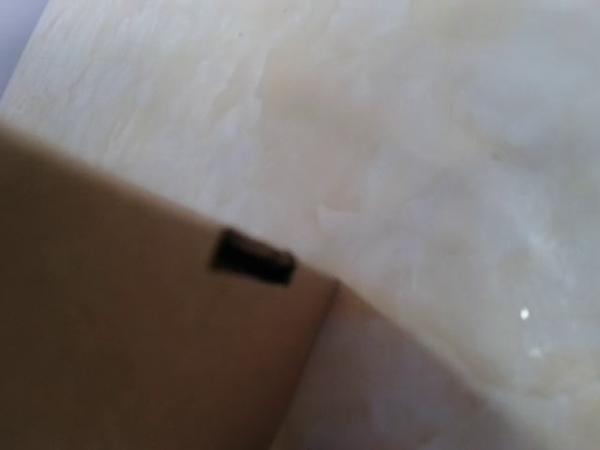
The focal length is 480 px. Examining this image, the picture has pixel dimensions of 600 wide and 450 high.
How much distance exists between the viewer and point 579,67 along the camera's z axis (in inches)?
3.28

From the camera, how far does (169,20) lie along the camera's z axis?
0.219m

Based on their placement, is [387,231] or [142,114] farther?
[142,114]

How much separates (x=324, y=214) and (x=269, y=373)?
0.041m

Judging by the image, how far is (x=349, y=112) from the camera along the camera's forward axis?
0.398 feet

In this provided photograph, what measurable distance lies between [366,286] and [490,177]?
0.115ft

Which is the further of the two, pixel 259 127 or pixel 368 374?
pixel 259 127

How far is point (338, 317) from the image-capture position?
10.6cm

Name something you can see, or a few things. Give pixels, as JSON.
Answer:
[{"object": "blurred box", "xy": [122, 337]}]

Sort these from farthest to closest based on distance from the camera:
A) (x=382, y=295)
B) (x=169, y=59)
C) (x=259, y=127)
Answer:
(x=169, y=59) → (x=259, y=127) → (x=382, y=295)

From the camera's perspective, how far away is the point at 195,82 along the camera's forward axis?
180mm

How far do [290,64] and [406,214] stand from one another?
6.8 centimetres

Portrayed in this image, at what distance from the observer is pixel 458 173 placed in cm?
9.6

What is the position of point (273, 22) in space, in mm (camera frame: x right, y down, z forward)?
(-8, -70, 157)

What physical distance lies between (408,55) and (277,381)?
0.083 meters

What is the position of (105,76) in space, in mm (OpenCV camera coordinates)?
(-108, -85, 255)

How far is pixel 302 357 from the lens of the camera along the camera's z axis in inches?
4.15

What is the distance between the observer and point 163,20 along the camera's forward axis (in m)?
0.223
